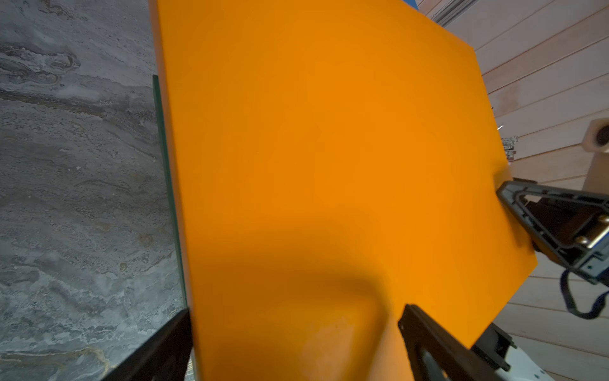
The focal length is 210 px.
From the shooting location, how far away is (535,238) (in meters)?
0.20

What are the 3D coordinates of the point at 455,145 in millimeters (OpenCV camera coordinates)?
(127, -37, 175)

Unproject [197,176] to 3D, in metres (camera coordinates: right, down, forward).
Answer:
(-0.033, -0.005, 0.068)

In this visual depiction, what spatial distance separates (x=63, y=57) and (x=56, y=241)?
0.20 metres

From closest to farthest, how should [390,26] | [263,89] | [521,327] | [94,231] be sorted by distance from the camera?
[263,89]
[390,26]
[94,231]
[521,327]

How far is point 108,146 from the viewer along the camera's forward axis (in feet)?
0.83

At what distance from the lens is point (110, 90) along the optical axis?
0.26 metres

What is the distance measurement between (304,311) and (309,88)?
3.52 inches

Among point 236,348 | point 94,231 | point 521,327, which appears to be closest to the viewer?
point 236,348

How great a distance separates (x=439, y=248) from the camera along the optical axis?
0.14 metres

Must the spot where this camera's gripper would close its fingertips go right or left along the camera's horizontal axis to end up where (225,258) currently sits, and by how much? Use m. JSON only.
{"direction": "left", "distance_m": 0.025}

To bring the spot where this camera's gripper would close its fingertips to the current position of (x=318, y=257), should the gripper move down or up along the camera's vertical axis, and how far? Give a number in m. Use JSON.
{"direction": "up", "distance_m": 0.025}

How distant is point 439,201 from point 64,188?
1.171 ft

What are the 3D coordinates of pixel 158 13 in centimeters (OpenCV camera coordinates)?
(-4.8, -5.7, 7.2)

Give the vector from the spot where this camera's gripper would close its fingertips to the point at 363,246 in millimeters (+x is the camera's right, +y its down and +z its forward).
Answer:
(30, -27, 8)

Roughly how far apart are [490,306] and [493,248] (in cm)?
4.5

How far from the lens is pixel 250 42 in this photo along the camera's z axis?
0.09 metres

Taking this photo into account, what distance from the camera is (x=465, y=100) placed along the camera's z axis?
20.3 cm

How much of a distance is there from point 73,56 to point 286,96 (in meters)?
0.33

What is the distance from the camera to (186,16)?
7.5cm

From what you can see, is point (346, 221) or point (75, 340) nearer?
point (346, 221)

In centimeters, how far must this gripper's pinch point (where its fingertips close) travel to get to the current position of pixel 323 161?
6.6

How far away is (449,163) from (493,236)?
76 millimetres

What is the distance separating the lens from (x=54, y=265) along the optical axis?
0.21 metres

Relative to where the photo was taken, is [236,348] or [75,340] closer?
[236,348]

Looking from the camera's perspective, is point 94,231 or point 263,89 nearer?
point 263,89

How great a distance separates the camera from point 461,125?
0.614 feet
